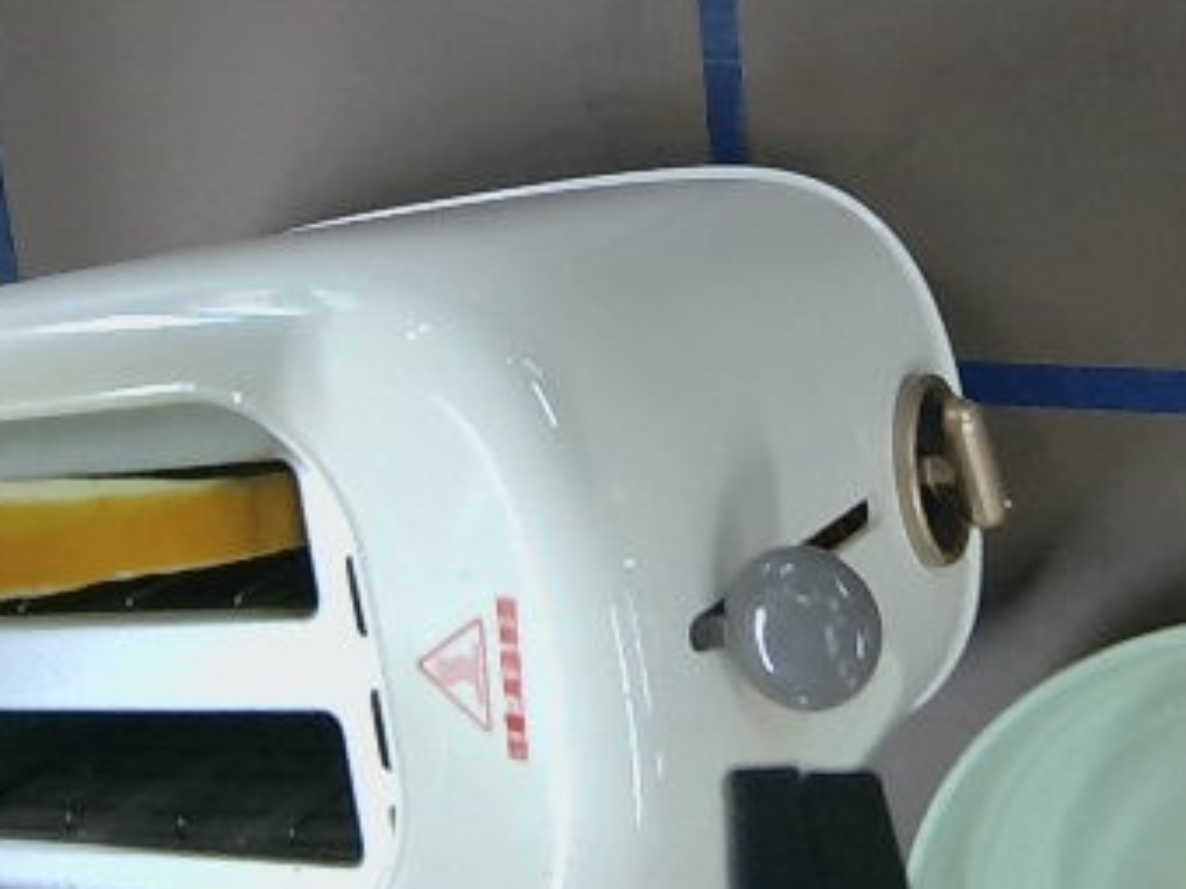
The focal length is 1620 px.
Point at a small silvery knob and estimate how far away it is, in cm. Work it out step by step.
Pixel: (802, 631)
Edges: (801, 547), (801, 708)
Size in the image = 708 - 547 = 161 px
True size ≈ 2.4 cm
Distance = focal length · true size / size in the image = 1620 · 2.4 / 161 = 24.1 cm
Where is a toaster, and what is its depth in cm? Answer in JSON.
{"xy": [631, 456], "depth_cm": 24.2}
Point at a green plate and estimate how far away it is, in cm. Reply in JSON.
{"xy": [1061, 841], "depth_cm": 38.5}
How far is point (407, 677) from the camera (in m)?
0.249
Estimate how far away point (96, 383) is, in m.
0.269
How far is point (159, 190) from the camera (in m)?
0.467
